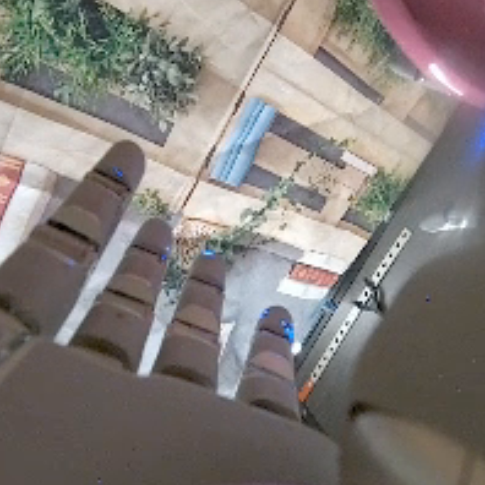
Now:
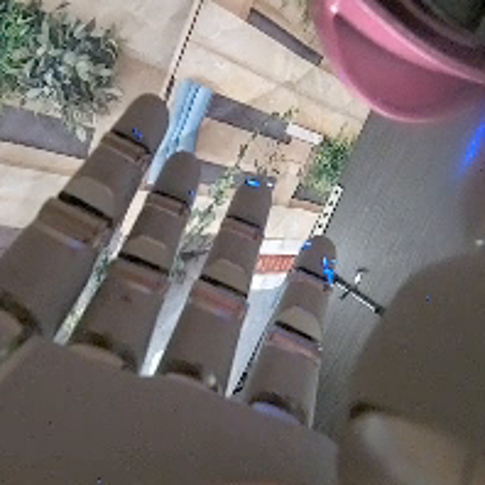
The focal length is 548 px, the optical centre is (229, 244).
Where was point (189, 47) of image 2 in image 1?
[260, 71]
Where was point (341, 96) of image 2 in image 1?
[399, 136]
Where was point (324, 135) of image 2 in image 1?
[378, 168]
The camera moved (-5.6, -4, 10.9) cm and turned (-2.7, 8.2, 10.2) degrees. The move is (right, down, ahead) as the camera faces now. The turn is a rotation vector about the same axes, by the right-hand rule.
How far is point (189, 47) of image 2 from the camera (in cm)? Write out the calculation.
In image 1: (260, 71)
Lens distortion: small, but non-square pixels can throw off triangulation
Depth ≈ 58.1 cm
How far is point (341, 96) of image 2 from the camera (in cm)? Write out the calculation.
In image 1: (399, 136)
Lens distortion: small, but non-square pixels can throw off triangulation
Depth ≈ 83.9 cm
